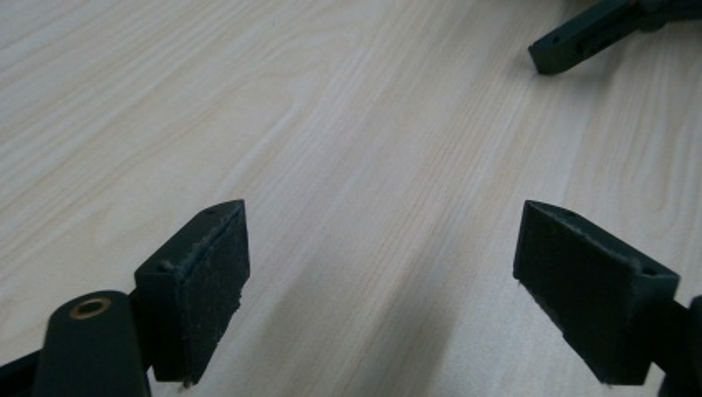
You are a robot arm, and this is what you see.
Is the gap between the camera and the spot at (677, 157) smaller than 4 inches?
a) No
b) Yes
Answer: a)
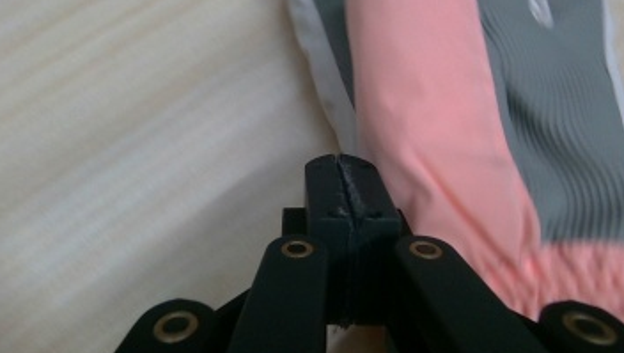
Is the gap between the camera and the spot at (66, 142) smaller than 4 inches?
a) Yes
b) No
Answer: b)
